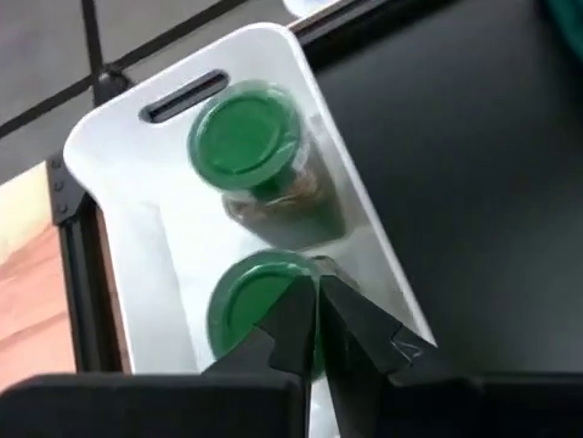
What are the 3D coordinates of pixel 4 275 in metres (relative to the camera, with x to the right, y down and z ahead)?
(-0.240, 0.047, 0.318)

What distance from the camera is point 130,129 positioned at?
0.756 feet

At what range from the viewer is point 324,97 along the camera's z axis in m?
0.269

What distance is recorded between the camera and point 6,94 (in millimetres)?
1862

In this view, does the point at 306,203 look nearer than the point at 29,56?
Yes

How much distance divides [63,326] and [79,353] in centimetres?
4.0

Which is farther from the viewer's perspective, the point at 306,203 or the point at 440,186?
the point at 440,186

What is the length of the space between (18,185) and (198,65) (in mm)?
238

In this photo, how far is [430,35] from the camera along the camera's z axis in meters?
0.256

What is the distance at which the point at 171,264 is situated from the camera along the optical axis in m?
0.265

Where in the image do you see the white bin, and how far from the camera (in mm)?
(131, 231), 238 mm

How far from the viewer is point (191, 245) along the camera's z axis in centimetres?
26.6

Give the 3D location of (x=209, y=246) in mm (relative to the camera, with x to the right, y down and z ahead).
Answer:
(-55, 18, 262)

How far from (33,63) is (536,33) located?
7.337 ft

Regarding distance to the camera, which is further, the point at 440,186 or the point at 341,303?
the point at 440,186

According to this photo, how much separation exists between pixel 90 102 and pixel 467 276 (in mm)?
1809

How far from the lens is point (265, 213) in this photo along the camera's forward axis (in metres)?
0.164

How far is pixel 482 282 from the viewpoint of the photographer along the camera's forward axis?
0.687 ft
